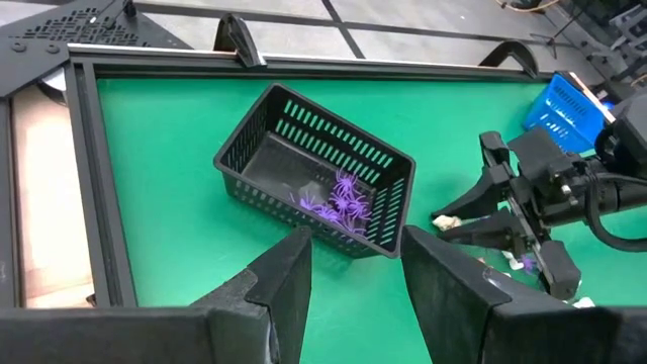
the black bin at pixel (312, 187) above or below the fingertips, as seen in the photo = above
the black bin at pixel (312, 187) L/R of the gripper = left
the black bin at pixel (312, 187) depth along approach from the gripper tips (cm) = 20.9
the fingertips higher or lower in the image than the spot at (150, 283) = higher
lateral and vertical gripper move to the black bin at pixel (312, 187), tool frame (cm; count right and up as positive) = (-2.4, -5.8)
